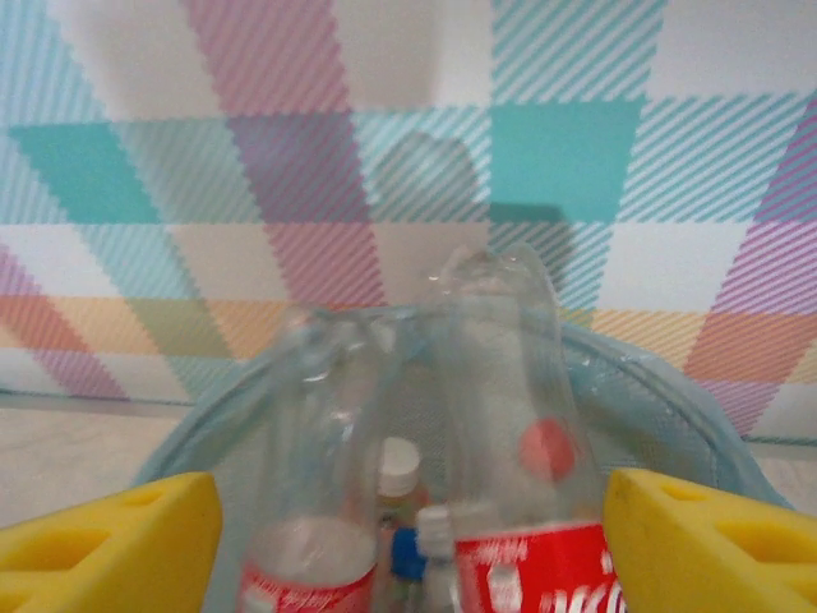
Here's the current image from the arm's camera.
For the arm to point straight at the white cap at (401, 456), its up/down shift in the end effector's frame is 6 inches down.
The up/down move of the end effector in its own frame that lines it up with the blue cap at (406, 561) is 7 inches down.
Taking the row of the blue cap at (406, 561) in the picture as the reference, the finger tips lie above it.
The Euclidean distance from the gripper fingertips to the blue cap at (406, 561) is 8 inches.
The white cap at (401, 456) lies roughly 9 inches from the fingertips.
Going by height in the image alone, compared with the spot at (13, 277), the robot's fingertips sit lower.
